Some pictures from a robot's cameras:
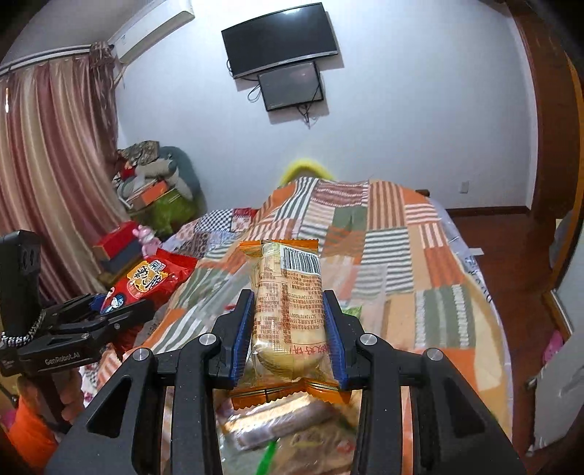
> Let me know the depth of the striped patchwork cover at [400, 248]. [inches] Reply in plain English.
From the viewpoint of this photo, the striped patchwork cover at [400, 248] is 20.1 inches away.
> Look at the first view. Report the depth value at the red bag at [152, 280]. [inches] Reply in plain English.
The estimated depth of the red bag at [152, 280] from the camera is 6.9 inches.
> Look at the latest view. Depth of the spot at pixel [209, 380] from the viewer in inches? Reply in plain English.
The spot at pixel [209, 380] appears at a camera distance of 2.5 inches.
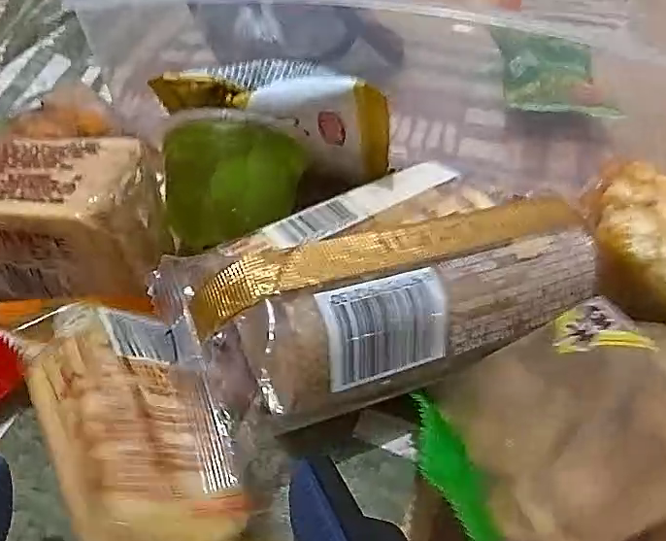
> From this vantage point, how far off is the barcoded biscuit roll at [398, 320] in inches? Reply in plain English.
The distance from the camera to the barcoded biscuit roll at [398, 320] is 5.2 inches.
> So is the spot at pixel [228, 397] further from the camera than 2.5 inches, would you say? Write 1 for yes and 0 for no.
1
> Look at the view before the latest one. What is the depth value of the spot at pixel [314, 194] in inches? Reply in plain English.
The estimated depth of the spot at pixel [314, 194] from the camera is 29.9 inches.
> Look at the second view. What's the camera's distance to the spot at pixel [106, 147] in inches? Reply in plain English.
The camera is separated from the spot at pixel [106, 147] by 6.6 inches.
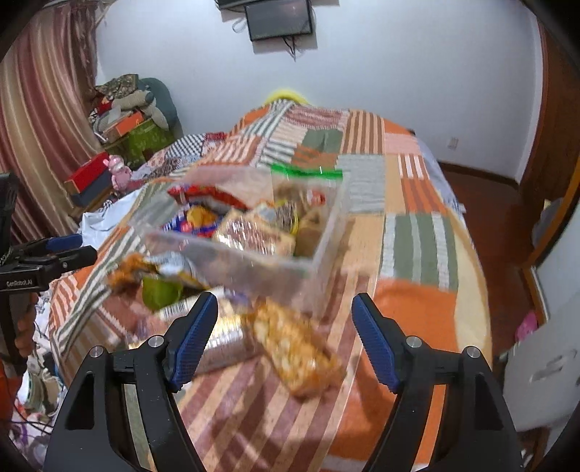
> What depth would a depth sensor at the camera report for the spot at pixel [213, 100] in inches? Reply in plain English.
The spot at pixel [213, 100] has a depth from the camera of 54.6 inches.
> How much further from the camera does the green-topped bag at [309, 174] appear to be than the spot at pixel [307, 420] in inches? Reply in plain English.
The green-topped bag at [309, 174] is farther from the camera than the spot at pixel [307, 420] by 3.3 inches.
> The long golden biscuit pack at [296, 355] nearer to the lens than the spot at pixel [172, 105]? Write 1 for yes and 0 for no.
1
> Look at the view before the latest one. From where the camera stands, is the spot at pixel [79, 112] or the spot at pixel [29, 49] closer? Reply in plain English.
For the spot at pixel [79, 112] versus the spot at pixel [29, 49], closer to the camera is the spot at pixel [79, 112].
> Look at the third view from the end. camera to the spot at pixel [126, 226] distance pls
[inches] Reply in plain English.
The depth of the spot at pixel [126, 226] is 40.5 inches.
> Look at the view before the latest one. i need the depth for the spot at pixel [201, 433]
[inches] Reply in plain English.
Looking through the camera, the spot at pixel [201, 433] is about 5.0 inches away.
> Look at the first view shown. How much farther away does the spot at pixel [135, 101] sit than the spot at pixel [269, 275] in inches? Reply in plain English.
Seen from the camera, the spot at pixel [135, 101] lies further off than the spot at pixel [269, 275] by about 53.2 inches.
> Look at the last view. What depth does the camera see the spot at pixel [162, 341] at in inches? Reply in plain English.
Looking through the camera, the spot at pixel [162, 341] is about 2.7 inches away.
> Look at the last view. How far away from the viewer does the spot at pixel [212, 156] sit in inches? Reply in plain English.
The camera is separated from the spot at pixel [212, 156] by 23.1 inches.
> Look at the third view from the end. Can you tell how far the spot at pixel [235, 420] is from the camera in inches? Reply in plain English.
The camera is separated from the spot at pixel [235, 420] by 7.0 inches.
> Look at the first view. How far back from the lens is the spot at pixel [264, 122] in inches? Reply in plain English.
The estimated depth of the spot at pixel [264, 122] from the camera is 57.0 inches.
